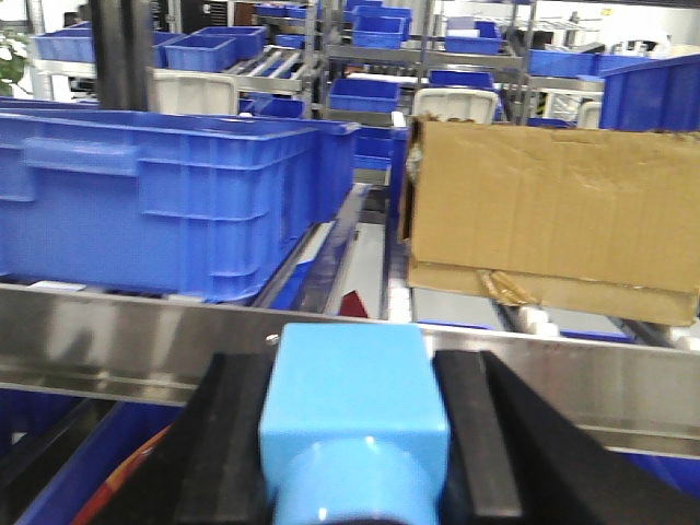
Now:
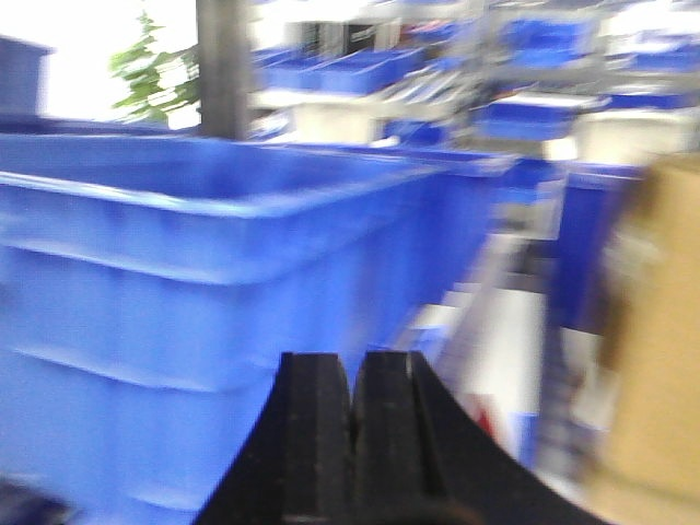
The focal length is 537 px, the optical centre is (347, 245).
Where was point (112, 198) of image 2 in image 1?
[184, 132]
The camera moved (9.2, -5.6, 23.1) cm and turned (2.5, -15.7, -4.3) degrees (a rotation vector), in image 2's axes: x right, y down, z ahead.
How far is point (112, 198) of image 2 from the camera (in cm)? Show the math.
Match in image 1: (184, 132)
Lens distortion: small
With the camera's turn undone = (184, 132) rotated by (-2.5, 15.7, 4.3) degrees = (344, 155)
Disparity in x = 344 - 112 = 232 px
Pixels from centre = 344 - 347 = -3 px
Depth = (focal length × move right - pixels from centre × move ahead) / disparity = (537 × 9.2 - (-3) × 23.1) / 232 = (4940.4 - (-69.3)) / 232 = 5009.7 / 232 = 21.6 cm
